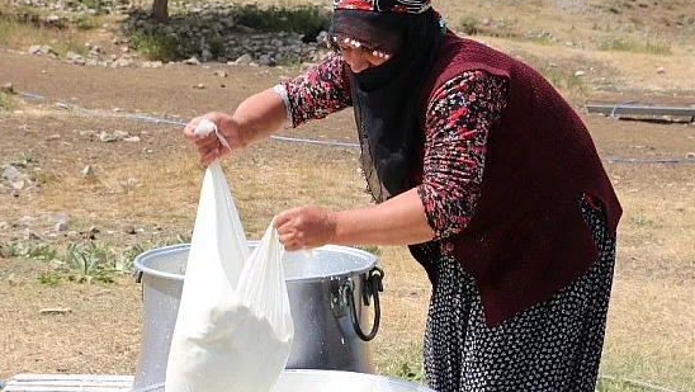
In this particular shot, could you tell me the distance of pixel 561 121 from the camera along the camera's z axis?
2297 millimetres

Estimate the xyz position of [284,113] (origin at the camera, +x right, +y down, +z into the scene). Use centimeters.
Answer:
(-13, -17, 258)

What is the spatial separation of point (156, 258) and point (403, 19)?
115cm

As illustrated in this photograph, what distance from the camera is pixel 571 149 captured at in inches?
90.6

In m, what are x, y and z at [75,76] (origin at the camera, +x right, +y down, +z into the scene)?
(-2.90, -1.27, 13.59)

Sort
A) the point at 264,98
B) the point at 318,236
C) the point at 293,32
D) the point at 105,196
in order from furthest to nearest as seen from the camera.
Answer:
the point at 293,32 > the point at 105,196 > the point at 264,98 > the point at 318,236

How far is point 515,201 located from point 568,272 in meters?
0.16

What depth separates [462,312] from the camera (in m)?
2.32

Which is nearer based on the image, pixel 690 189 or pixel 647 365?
pixel 647 365

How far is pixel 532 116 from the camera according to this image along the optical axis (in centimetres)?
222

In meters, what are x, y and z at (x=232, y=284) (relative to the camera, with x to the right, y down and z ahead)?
(-0.20, 0.15, 2.19)

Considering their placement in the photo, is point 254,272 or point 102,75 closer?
point 254,272

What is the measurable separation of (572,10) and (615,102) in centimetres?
1779

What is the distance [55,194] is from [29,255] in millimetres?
1692

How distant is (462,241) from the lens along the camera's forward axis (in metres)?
2.25

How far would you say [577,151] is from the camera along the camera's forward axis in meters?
2.31

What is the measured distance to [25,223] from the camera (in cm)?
683

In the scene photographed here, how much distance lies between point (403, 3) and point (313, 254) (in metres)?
1.06

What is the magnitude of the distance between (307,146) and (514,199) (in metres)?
7.70

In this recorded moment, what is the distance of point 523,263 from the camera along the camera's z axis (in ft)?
7.37

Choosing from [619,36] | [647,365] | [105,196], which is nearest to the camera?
[647,365]

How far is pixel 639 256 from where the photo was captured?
6.93 metres
